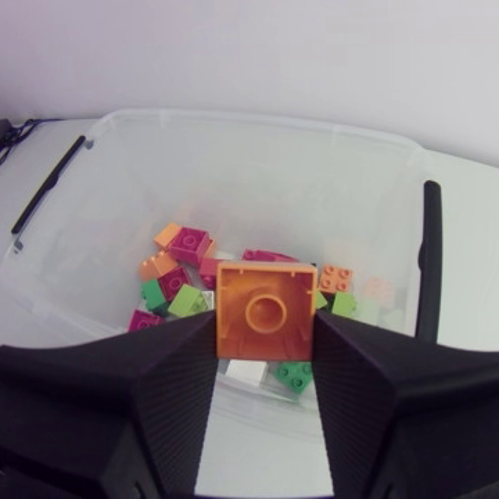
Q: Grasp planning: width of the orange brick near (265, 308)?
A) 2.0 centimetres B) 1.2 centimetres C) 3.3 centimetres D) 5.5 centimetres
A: C
